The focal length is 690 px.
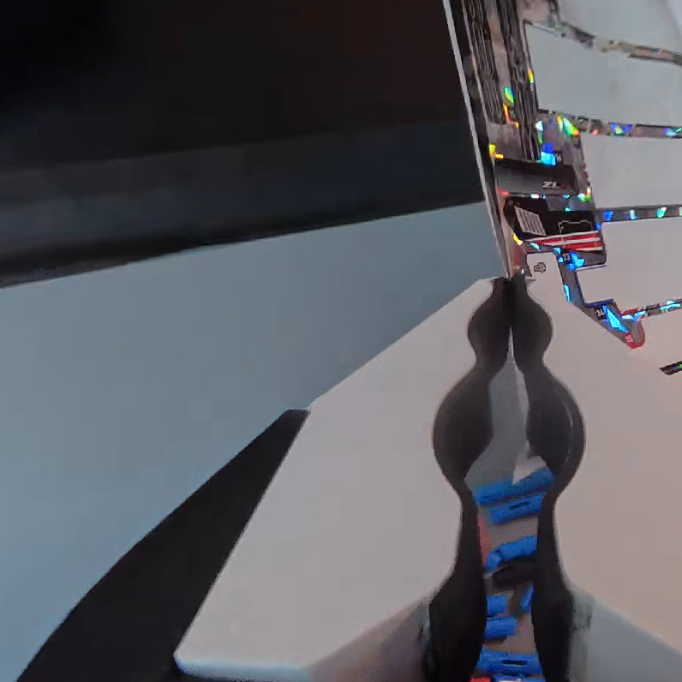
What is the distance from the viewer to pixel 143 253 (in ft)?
0.709

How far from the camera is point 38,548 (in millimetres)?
184

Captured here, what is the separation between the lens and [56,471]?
0.627 ft

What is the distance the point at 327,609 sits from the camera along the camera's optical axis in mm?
71

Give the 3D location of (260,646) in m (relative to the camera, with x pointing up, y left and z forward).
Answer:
(-0.029, 0.007, 0.069)

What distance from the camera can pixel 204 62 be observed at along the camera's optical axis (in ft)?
0.801

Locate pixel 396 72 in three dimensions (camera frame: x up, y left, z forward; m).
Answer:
(0.097, -0.023, 0.252)

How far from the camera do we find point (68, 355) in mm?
203

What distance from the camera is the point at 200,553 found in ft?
0.266

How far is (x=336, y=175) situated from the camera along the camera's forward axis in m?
0.233

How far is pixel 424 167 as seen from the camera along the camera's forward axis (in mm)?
237
